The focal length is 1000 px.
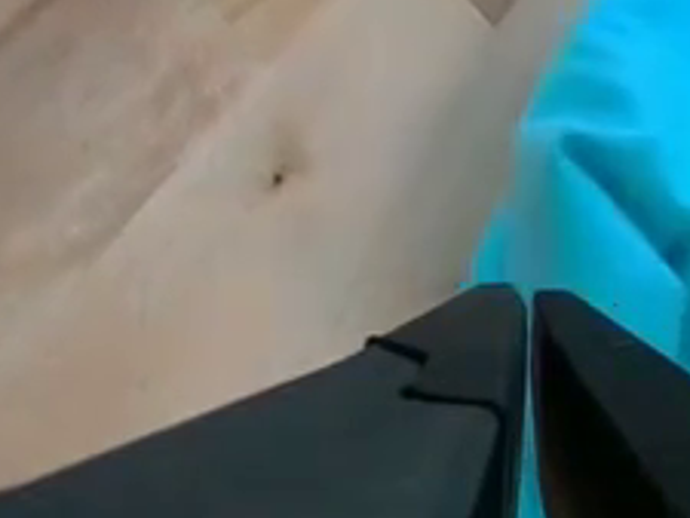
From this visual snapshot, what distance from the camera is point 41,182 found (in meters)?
0.219

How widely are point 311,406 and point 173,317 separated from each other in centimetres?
16.0

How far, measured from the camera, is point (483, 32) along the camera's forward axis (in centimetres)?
29.2

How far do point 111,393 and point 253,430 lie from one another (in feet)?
0.518

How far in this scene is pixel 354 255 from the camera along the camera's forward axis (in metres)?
0.257

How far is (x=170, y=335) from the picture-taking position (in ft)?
0.751

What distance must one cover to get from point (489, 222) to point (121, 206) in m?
0.106

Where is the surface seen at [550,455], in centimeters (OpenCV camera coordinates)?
(1.8, 1.7, 8.9)

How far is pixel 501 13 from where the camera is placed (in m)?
0.297

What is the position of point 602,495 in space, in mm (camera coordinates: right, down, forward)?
(19, 17, 74)

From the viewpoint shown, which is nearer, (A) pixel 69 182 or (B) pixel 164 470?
(B) pixel 164 470

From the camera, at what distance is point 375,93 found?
0.880 feet

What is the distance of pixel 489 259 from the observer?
0.889 feet

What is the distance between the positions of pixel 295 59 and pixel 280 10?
14 mm

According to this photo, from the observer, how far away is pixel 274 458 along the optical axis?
6.6cm

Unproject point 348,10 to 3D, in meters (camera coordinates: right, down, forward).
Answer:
(0.001, -0.068, 0.267)

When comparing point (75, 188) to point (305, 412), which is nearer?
point (305, 412)

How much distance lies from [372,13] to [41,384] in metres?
0.130

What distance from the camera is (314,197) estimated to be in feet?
0.832
